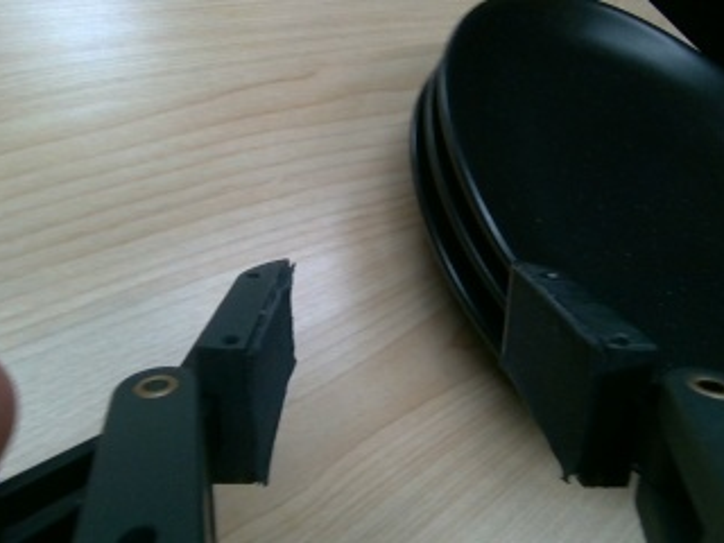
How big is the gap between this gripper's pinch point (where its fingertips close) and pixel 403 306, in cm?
5.7

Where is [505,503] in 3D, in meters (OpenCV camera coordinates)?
(0.043, 0.070, 0.148)

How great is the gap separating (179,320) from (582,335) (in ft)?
0.360

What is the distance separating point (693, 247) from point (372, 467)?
16.2 cm

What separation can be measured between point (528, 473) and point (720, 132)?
7.53 inches

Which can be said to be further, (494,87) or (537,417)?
(494,87)

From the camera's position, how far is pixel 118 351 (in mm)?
132

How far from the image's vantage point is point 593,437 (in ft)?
0.239

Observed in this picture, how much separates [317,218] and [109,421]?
0.122 m

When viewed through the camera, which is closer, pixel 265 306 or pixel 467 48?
pixel 265 306

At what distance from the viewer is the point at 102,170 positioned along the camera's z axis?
15.6 centimetres

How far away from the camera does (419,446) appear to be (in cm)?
14.7

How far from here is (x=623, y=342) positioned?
0.232 ft

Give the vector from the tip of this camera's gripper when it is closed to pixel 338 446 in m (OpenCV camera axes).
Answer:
(-0.015, 0.042, 0.026)

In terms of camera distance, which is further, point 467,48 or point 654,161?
point 654,161

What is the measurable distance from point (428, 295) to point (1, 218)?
0.135 metres

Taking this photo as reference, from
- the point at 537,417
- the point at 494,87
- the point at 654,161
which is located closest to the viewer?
the point at 537,417

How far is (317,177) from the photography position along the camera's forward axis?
7.27 inches

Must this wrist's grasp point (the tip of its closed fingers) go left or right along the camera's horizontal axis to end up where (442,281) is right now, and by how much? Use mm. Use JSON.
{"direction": "right", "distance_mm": 21}

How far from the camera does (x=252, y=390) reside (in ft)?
0.238

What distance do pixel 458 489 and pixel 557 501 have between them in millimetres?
35

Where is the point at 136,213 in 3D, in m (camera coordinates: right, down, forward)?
(-0.071, -0.018, 0.153)

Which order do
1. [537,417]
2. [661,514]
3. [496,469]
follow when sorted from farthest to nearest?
[496,469], [537,417], [661,514]

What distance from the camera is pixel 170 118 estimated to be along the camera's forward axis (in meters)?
0.175

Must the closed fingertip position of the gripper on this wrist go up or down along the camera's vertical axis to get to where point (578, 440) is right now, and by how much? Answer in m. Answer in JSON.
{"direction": "down", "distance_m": 0.018}

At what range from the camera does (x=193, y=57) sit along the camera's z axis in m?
0.193

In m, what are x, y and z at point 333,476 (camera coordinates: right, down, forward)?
(-0.008, 0.056, 0.135)
